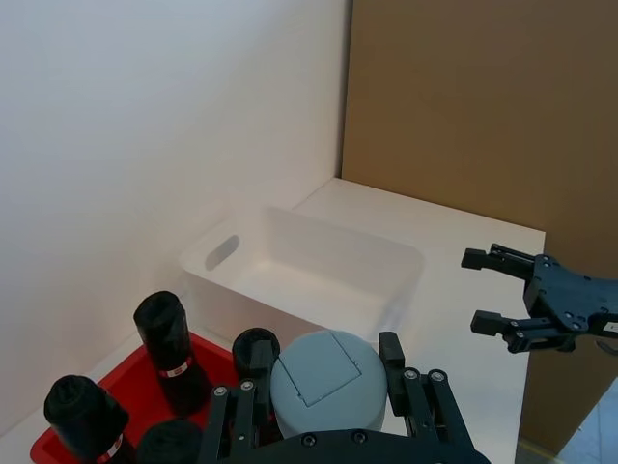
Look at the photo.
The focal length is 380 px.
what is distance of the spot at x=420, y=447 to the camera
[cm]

It's roughly 13.2 centimetres from the lens.

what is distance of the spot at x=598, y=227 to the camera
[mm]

Looks like 723 millimetres.

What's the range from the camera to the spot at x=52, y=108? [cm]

Close to 37.1 centimetres.

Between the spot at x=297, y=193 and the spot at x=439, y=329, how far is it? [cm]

Best guess: 43.0 centimetres.

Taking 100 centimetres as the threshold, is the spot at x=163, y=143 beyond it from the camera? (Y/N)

N

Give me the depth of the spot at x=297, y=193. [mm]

That's 852 millimetres.

